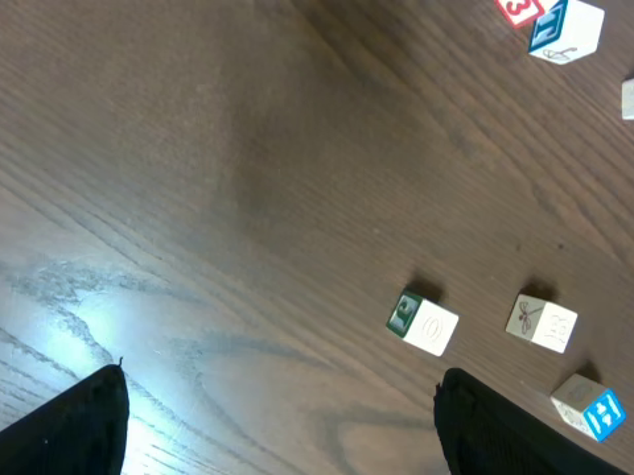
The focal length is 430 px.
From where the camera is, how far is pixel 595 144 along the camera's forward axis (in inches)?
13.78

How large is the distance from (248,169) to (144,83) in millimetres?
82

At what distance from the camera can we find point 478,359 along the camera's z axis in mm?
334

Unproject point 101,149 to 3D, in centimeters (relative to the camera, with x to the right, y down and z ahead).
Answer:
(-13.0, -5.3, 24.9)

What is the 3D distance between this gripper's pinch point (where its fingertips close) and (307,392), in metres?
0.216

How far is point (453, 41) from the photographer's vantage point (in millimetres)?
310

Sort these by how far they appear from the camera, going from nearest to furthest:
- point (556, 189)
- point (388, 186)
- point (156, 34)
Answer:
point (156, 34) → point (388, 186) → point (556, 189)

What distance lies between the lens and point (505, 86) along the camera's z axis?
32.4 cm

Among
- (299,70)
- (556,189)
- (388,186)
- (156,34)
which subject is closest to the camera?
(156,34)

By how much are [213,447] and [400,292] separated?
0.549ft

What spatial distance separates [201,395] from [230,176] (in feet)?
0.476

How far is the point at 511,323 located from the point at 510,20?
0.223 meters

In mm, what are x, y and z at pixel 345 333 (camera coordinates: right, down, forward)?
(19, 67, 302)

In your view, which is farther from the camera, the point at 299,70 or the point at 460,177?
the point at 460,177

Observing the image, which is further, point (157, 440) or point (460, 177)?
point (460, 177)

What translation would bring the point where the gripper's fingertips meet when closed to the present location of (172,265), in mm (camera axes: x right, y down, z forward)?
(-83, -16, 171)

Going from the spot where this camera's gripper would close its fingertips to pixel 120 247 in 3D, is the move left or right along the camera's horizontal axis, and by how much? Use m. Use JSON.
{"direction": "left", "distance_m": 0.113}

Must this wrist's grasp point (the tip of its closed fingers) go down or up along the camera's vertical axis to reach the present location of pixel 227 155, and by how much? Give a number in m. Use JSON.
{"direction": "up", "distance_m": 0.087}

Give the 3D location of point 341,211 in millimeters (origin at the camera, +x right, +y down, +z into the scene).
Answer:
(16, -18, 295)

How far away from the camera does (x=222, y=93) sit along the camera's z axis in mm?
267

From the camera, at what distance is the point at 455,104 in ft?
1.030

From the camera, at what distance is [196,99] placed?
0.263 m

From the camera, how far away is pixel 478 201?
1.066 ft

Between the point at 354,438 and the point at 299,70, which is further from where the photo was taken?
the point at 354,438

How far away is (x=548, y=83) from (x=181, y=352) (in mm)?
329

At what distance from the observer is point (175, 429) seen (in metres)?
0.274

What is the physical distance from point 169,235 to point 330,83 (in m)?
0.145
